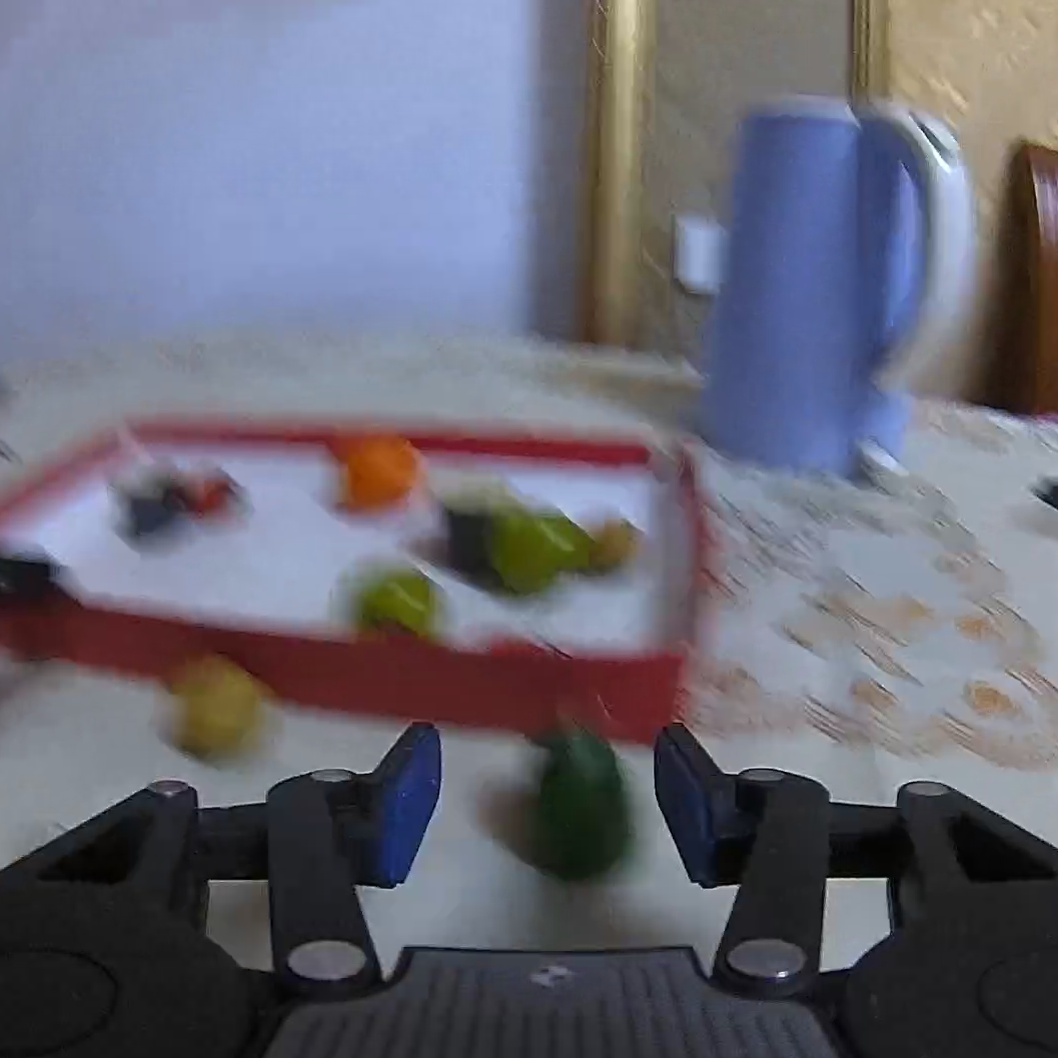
Need the closer of the blue kettle @ (848, 270) and the green avocado @ (582, 804) to the camera.
The green avocado
How wide is the green avocado @ (582, 804), for grasping purposes? Roughly is fine.
Approx. 2 centimeters
